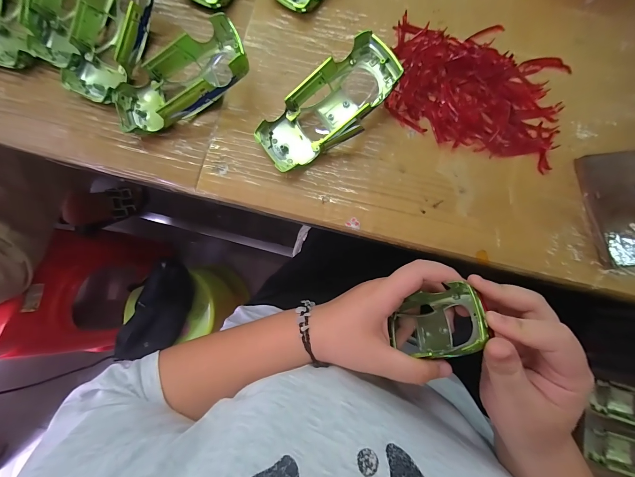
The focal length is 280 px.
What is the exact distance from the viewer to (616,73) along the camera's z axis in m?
0.265

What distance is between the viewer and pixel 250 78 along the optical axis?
0.898 feet

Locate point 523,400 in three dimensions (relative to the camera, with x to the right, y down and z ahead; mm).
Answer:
(144, 113, 194)

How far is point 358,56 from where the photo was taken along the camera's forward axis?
0.810ft

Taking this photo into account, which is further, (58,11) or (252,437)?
(58,11)

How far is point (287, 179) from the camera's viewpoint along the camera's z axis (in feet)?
0.843

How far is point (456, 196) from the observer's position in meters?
0.252

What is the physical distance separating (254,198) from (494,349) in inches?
8.62

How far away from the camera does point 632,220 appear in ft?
0.774

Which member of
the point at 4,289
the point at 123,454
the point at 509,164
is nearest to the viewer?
the point at 123,454

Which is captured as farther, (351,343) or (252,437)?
(351,343)

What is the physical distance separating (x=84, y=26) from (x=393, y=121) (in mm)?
305

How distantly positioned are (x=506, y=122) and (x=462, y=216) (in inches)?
3.86

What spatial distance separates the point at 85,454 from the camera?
0.182 meters

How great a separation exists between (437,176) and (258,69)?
0.665 ft

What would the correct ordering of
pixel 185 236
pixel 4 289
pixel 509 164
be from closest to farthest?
pixel 509 164, pixel 4 289, pixel 185 236

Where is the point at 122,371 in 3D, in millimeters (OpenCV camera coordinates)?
(-188, 128, 268)

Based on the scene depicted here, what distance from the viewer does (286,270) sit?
1.516ft

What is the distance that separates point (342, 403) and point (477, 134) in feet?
0.853

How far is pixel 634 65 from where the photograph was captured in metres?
0.268

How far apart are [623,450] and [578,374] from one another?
47.7 cm

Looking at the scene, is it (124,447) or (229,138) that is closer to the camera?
(124,447)

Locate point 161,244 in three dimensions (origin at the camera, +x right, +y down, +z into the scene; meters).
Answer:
(-0.688, 0.026, 1.223)
